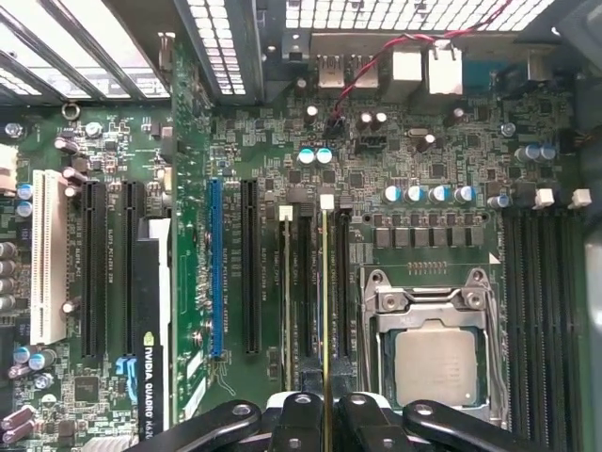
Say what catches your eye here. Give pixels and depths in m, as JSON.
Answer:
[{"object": "CPU socket", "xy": [434, 338], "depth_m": 0.195}]

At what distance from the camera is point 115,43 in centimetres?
14.5

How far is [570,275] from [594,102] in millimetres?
95

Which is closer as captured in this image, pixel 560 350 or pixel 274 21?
pixel 274 21

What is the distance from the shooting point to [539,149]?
20.3cm

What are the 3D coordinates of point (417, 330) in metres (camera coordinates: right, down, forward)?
(0.062, 0.052, 0.196)

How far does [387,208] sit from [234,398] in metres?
0.130

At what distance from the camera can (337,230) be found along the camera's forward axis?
0.199m

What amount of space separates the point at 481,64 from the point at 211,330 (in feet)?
0.642

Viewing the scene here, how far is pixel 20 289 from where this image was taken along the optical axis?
192 mm

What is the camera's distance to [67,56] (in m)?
0.153

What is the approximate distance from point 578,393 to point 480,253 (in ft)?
0.304

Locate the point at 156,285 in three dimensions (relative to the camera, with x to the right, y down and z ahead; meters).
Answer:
(-0.049, 0.019, 0.129)

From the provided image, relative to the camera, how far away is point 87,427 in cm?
19.2

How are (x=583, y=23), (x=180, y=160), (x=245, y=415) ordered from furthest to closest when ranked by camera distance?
(x=583, y=23) > (x=180, y=160) > (x=245, y=415)

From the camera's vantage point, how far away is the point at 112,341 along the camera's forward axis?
0.639 ft

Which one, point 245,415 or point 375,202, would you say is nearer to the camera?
point 245,415

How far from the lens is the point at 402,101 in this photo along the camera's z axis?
0.204 metres
